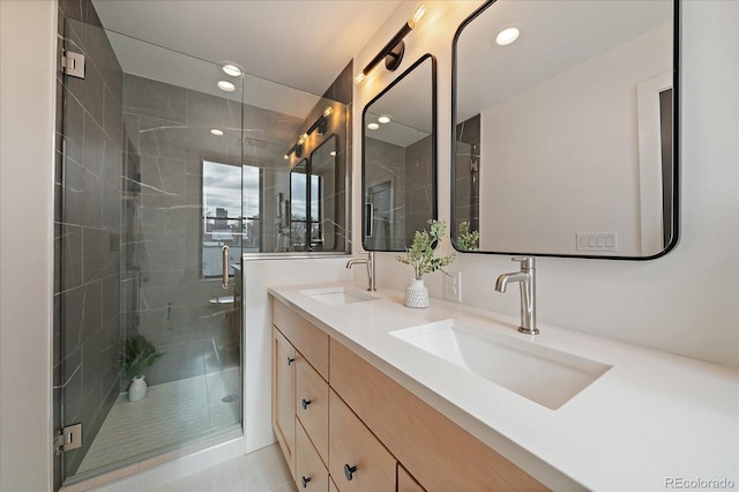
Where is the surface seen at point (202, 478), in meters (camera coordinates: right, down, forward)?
(-0.83, 1.16, 1.34)

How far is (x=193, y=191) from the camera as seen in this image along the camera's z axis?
6.88 feet

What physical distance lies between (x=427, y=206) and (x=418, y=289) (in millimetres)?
437

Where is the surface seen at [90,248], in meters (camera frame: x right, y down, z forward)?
(-1.49, 0.02, 1.44)

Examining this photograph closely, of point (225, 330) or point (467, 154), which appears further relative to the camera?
point (225, 330)

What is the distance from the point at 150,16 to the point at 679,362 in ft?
8.70

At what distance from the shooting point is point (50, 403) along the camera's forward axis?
1.09 m

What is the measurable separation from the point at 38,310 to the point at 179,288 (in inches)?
40.1

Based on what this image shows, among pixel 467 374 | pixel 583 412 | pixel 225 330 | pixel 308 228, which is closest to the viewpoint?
pixel 583 412

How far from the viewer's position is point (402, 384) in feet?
1.72

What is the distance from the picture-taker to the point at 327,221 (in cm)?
218

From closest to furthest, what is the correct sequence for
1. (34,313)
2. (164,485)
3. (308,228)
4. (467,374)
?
(467,374) < (34,313) < (164,485) < (308,228)

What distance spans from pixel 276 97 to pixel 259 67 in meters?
0.25

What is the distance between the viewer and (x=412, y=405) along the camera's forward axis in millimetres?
513

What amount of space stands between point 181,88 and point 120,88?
1.19 feet

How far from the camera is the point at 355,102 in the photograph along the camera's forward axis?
75.3 inches

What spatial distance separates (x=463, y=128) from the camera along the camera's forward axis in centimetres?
110

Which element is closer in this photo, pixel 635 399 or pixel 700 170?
pixel 635 399

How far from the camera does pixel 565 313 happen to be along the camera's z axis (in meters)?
0.79

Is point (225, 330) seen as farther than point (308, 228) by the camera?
No

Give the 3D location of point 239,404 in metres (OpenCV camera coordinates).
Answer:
(-0.75, 0.92, 1.55)

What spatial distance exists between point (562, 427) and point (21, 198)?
5.76ft

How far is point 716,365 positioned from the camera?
1.82 feet
